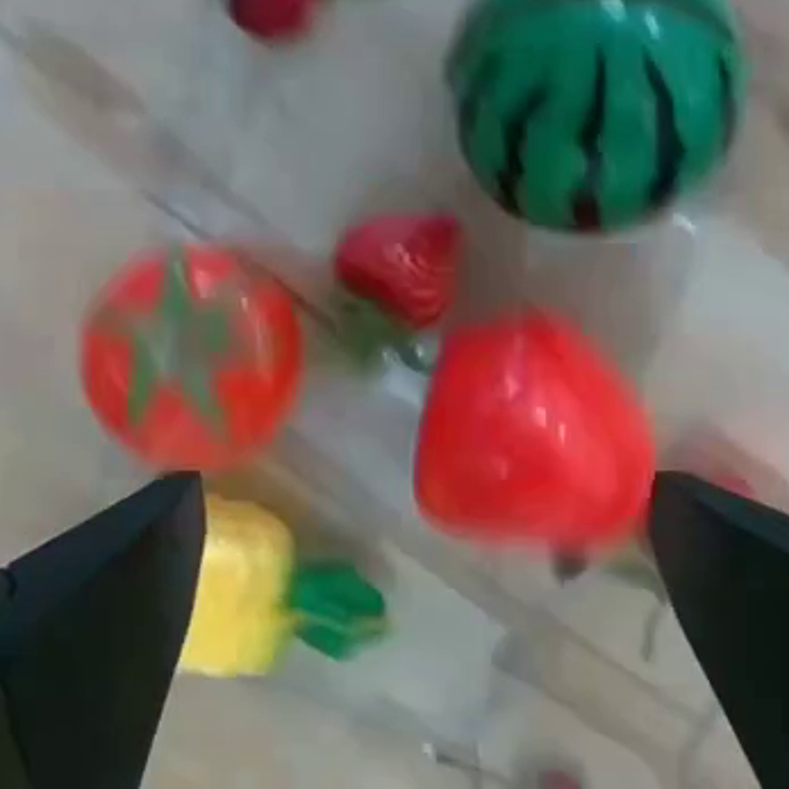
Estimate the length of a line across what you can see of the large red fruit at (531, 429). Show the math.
Actual size ≈ 5.4 cm
Edges: (423, 412), (654, 449)
Apparent size = √((654 - 423)² + (449 - 412)²) = 234 px
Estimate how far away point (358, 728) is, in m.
0.246
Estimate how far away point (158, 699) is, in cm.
8.7
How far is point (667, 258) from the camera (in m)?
0.203
